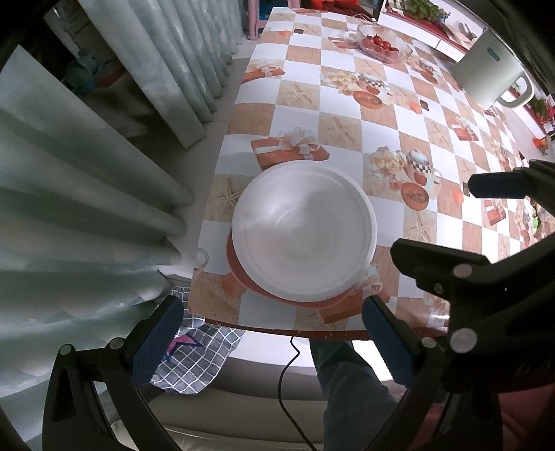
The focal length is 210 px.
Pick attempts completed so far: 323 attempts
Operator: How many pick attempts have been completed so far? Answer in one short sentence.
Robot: 323 pick attempts have been completed so far.
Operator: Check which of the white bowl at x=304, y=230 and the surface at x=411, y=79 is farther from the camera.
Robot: The surface at x=411, y=79
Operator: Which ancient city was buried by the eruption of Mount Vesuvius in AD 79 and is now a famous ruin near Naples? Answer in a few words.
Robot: Pompeii
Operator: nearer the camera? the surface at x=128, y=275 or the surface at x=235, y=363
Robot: The surface at x=128, y=275
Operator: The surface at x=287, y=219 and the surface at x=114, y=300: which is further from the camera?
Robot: The surface at x=114, y=300
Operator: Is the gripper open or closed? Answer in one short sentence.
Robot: The gripper is open.
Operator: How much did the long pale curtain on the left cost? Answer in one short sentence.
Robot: I can't tell the curtain's price from the photo.
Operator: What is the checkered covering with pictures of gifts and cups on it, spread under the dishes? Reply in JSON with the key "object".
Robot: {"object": "tablecloth"}
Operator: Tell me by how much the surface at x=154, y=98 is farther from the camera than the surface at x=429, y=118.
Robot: Approx. 26.6 cm
